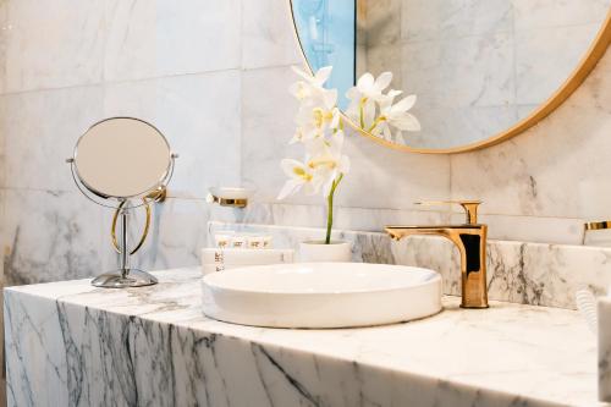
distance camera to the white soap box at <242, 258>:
224.2 centimeters
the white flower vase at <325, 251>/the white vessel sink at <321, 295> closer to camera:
The white vessel sink
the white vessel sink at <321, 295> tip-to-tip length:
39.2 centimeters
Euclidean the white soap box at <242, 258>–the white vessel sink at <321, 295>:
44.2 centimeters
